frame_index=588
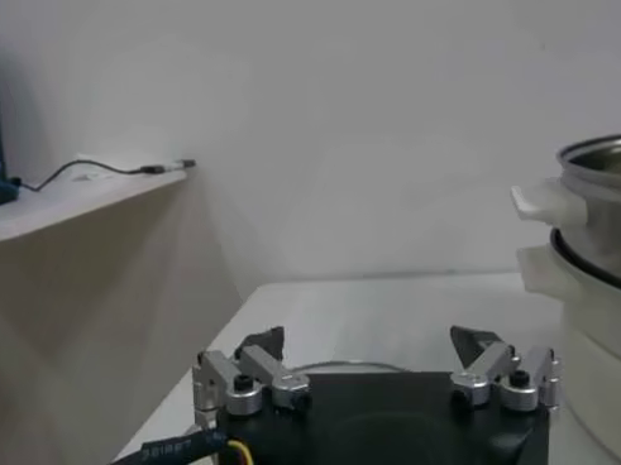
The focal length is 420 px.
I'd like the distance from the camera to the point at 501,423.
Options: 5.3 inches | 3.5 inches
5.3 inches
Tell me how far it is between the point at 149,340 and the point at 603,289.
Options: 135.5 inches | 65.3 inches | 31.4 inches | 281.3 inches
31.4 inches
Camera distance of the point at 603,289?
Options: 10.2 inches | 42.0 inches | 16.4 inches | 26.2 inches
10.2 inches
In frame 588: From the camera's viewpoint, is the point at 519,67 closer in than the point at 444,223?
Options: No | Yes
Yes
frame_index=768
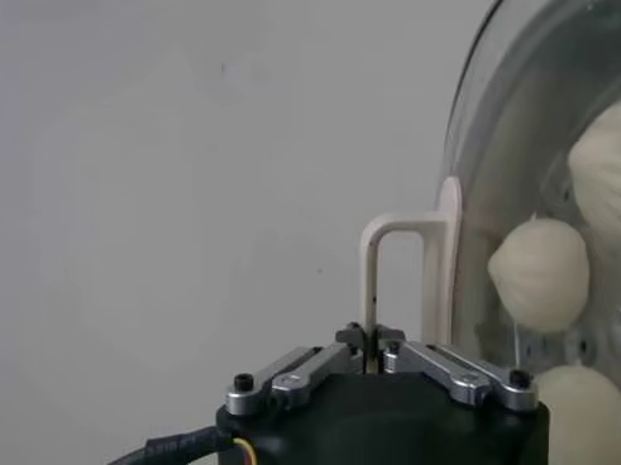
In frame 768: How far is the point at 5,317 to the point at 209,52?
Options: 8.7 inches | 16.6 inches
16.6 inches
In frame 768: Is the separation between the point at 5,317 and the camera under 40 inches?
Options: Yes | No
Yes
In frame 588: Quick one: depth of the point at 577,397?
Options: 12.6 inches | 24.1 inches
12.6 inches
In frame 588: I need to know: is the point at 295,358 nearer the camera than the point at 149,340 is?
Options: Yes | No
Yes
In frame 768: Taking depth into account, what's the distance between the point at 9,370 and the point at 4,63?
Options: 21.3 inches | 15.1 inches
15.1 inches
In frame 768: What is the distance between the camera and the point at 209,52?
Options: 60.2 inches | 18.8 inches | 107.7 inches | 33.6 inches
18.8 inches
